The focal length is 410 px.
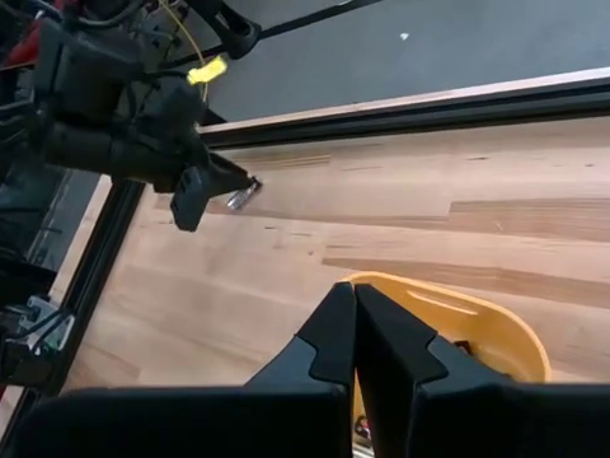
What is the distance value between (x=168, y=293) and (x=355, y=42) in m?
1.678

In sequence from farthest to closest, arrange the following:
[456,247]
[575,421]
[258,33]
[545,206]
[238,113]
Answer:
1. [258,33]
2. [238,113]
3. [456,247]
4. [545,206]
5. [575,421]

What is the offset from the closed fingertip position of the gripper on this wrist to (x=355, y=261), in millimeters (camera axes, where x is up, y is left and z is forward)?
(-11, -32, 273)

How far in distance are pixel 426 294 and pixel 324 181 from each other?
0.214 m

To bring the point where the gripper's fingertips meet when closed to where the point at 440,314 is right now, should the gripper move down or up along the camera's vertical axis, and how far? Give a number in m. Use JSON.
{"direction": "down", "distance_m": 0.039}

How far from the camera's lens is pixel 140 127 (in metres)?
0.383

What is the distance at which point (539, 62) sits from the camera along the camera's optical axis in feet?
4.192

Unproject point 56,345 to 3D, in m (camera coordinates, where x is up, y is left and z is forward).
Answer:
(-0.173, 0.369, 0.622)

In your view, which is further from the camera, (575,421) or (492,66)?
(492,66)

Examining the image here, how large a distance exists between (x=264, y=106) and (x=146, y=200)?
1546 millimetres

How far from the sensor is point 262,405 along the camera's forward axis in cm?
3.4

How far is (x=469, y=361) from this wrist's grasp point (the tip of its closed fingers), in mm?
46

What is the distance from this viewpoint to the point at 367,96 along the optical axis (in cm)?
168.3

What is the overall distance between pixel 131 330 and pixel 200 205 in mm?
277

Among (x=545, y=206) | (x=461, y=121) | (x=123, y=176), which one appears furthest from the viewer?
(x=123, y=176)

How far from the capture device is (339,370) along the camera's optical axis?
0.061 m

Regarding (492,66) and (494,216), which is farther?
(492,66)

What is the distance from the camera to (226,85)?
7.996 ft

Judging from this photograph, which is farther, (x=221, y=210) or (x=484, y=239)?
(x=221, y=210)

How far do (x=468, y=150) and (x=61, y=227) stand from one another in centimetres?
335.2

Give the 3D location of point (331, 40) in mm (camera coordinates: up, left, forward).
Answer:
(912, -127, 1986)

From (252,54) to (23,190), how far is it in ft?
7.822

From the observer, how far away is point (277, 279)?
0.433 m

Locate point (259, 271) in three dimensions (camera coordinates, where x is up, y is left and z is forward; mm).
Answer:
(-46, 49, 454)

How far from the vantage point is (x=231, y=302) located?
0.462 metres

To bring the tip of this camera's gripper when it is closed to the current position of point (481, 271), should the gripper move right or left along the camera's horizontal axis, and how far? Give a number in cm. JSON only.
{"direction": "right", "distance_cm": 11.9}

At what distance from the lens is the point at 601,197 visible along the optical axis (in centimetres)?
27.5
